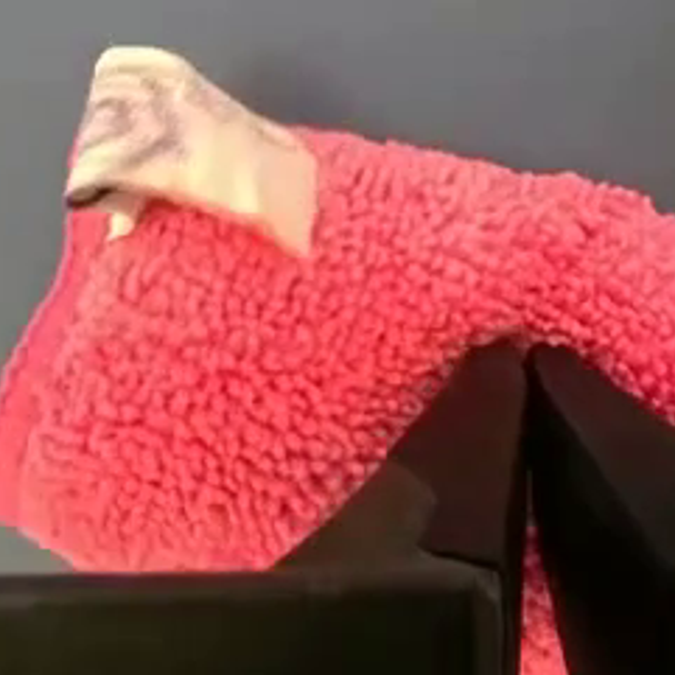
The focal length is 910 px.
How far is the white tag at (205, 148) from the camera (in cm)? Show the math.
Real size ≈ 2.6 cm
Endpoints: (75, 136), (312, 158)
Size in pixels = sqrt((312 - 75)^2 + (158 - 136)^2) = 238 px
Distance from the camera = focal length * real size / size in pixels = 910 * 2.6 / 238 = 9.9 cm
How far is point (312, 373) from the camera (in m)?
0.101
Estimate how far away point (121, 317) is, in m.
0.103
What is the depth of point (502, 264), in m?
0.102
